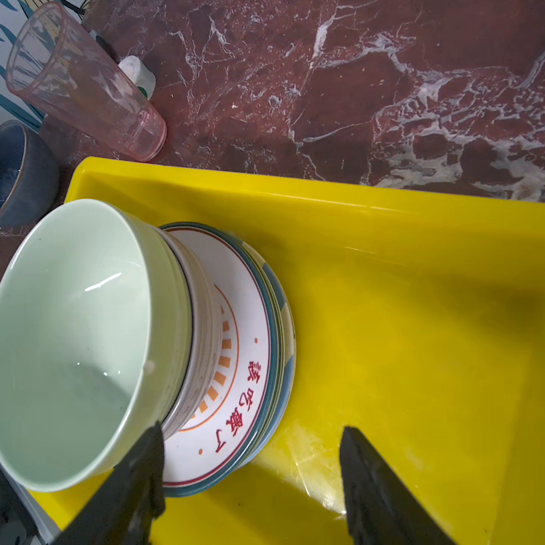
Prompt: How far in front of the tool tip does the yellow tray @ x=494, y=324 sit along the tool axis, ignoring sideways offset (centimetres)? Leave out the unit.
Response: 9.5

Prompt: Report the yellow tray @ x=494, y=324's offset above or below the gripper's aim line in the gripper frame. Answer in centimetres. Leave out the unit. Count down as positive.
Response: 3.1

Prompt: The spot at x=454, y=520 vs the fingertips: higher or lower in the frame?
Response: lower

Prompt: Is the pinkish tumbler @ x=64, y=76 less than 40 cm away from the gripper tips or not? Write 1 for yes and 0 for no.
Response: 1

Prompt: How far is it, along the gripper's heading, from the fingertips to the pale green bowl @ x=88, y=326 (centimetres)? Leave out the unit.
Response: 13.1

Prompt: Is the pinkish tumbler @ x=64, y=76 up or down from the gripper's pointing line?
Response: up

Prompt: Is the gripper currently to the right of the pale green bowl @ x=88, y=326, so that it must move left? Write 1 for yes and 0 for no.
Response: 1

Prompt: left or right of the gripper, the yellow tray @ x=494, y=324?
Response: right

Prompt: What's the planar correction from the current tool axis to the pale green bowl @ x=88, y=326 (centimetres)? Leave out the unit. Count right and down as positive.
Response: [-12.0, 5.7]

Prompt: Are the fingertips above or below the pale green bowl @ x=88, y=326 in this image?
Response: below

